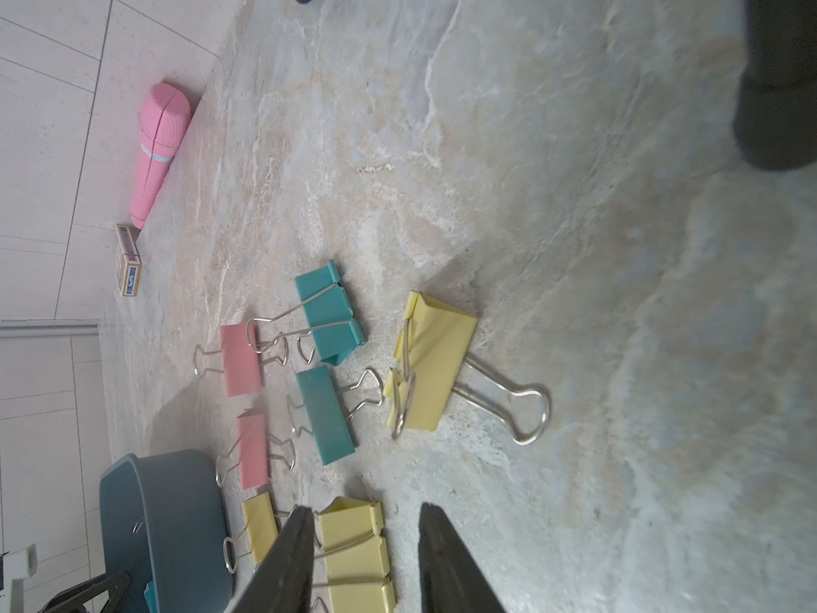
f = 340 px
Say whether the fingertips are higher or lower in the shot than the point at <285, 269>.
The fingertips are lower in the shot.
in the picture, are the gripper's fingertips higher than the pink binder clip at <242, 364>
No.
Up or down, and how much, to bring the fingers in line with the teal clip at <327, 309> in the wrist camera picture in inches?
Should be 0.3 inches up.
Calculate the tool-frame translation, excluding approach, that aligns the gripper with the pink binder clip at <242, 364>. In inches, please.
To line the gripper up with the pink binder clip at <242, 364> in its own frame, it should move 3.8 inches left and 2.1 inches down.
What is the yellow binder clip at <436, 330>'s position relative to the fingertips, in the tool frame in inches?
Estimate: 1.1 inches right, 1.0 inches up and 2.3 inches forward.
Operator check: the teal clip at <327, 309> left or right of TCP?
The teal clip at <327, 309>? left.
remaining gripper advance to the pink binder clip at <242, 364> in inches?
6.2 inches.
